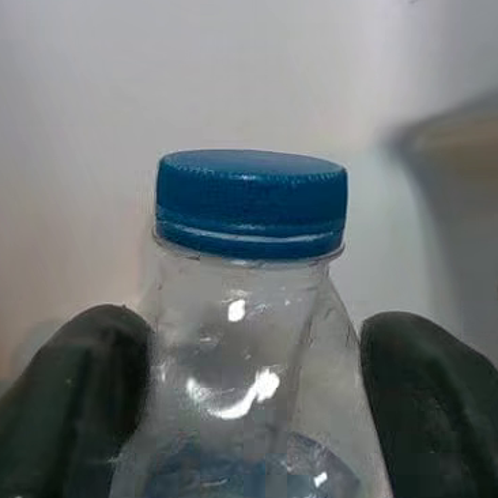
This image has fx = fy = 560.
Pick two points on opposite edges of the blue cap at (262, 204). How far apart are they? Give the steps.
Physical span ≈ 3.1 cm
Opposite edges: (156, 199), (346, 209)
Span in the image = √((346 − 156)² + (209 − 199)²) = 190 px
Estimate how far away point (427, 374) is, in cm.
7.4
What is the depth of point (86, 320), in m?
0.087
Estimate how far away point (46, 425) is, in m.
0.064
